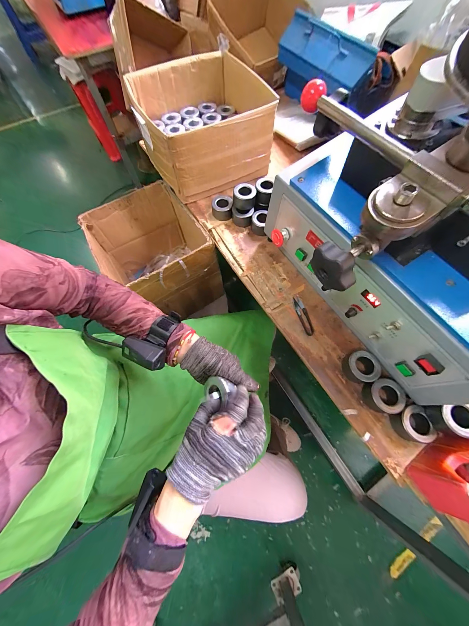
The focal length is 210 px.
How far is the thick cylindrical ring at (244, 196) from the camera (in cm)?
56.1
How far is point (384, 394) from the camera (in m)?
0.38
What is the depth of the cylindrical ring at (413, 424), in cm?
38.3
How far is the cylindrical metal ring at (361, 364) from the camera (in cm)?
42.2
